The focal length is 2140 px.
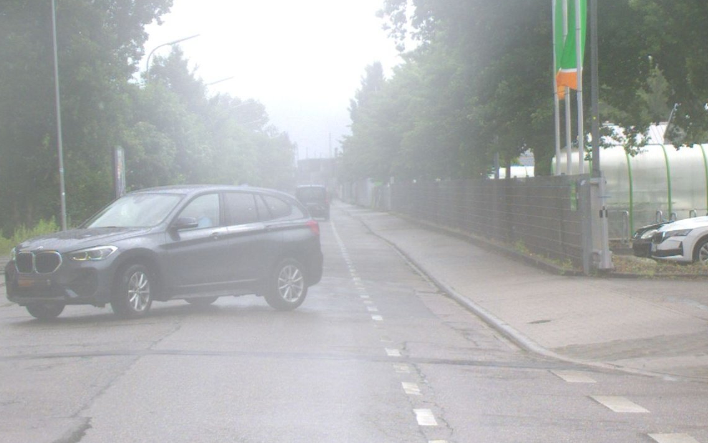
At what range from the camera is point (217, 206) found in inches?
1027

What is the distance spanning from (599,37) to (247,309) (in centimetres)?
1848

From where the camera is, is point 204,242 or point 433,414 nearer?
point 433,414

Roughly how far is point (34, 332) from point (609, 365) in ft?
19.6

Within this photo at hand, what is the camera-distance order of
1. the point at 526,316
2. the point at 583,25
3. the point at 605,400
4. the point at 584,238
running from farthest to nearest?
the point at 583,25
the point at 584,238
the point at 526,316
the point at 605,400

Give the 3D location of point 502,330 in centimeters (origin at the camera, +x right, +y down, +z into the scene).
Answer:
(156, 113, 2240)

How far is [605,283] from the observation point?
2906 cm

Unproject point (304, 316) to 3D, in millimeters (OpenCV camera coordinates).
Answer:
(-529, 1007, 22948)

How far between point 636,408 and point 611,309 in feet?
32.7

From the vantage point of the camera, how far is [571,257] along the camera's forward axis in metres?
37.9

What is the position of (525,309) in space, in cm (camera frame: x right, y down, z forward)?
(207, 105, 2575)

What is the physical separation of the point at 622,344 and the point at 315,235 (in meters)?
7.39

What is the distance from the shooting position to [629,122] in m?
47.6

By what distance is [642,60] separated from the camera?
47.7 m

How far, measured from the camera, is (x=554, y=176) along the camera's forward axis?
43.7 m

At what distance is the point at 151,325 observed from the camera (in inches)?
844

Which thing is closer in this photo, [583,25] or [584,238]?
[584,238]

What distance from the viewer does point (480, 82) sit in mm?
56061

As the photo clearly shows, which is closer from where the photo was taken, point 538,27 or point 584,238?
point 584,238

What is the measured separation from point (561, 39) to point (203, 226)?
23.3 metres

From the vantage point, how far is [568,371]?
1729cm

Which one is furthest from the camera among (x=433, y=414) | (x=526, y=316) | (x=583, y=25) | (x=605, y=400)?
(x=583, y=25)

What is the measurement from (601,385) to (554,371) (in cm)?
131
